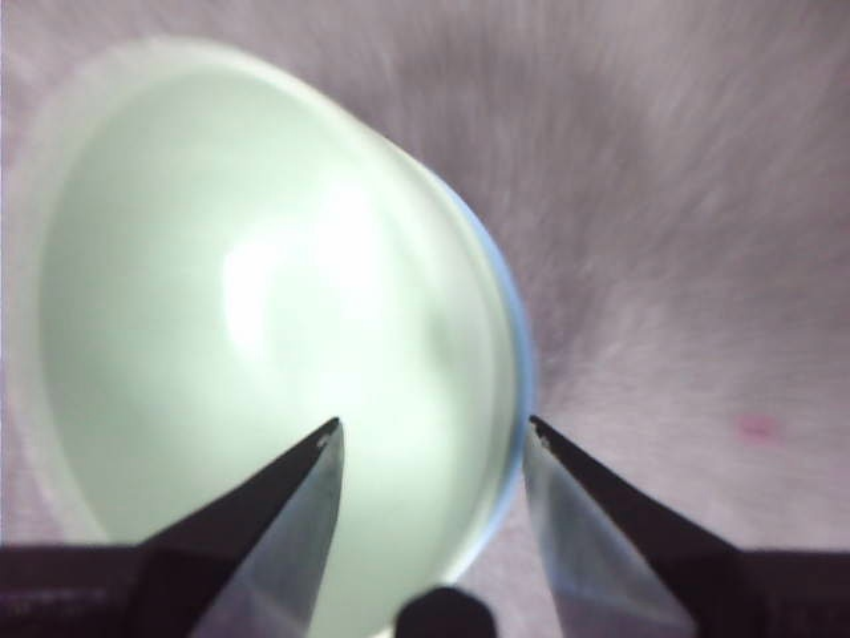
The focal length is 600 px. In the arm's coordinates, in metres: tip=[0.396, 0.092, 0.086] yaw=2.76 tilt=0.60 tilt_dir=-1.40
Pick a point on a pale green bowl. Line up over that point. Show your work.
Pale green bowl: at (234, 271)
Going straight down, the gripper lands at: (483, 424)
Offset right in the image: about -0.089 m
Offset up in the image: about 0.049 m
Image right, in the arm's axes = (cos(yaw), sin(yaw)) = (cos(2.76), sin(2.76)) = (-0.928, 0.372)
Image up, in the arm's axes = (-sin(yaw), cos(yaw)) = (-0.372, -0.928)
Move = offset right * image right + offset up * image up = -0.089 * (-0.928, 0.372) + 0.049 * (-0.372, -0.928) = (0.064, -0.079) m
Goal = tip + move = (0.396, 0.092) + (0.064, -0.079) = (0.460, 0.013) m
Distance to move = sqrt(0.064^2 + (-0.079)^2) = 0.102 m
Lined up before the move (within 0.02 m)? 0.102 >= 0.02, so no
